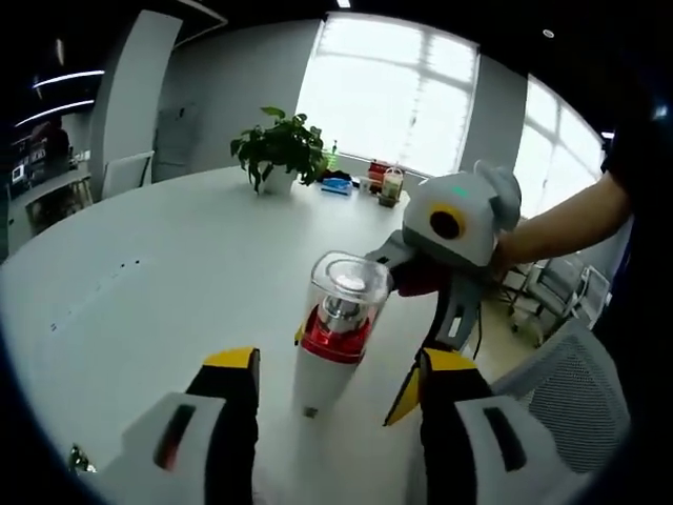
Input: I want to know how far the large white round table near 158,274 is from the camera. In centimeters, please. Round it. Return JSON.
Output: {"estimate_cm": 28}
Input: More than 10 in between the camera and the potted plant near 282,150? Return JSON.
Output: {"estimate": true}
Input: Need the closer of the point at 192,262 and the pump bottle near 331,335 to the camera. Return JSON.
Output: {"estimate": "pump bottle near 331,335"}
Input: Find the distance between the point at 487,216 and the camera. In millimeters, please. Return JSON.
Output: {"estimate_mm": 117}
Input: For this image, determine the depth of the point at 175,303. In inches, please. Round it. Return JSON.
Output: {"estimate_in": 10}
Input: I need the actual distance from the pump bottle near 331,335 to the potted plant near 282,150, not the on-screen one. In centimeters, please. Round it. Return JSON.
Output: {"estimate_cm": 72}
